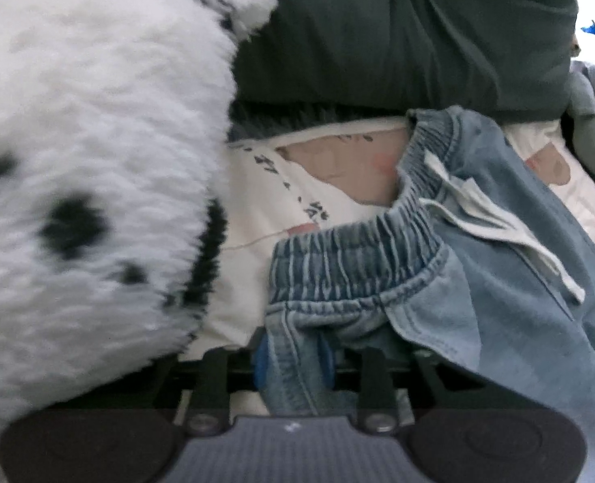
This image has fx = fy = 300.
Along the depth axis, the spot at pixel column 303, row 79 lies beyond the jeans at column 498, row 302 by 5.0 centimetres.
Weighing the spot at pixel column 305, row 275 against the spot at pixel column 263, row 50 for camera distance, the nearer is the spot at pixel column 305, row 275.
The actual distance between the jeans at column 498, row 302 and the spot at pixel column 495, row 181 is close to 12.3 centimetres.
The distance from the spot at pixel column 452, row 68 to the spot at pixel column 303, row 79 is 19.8 centimetres.
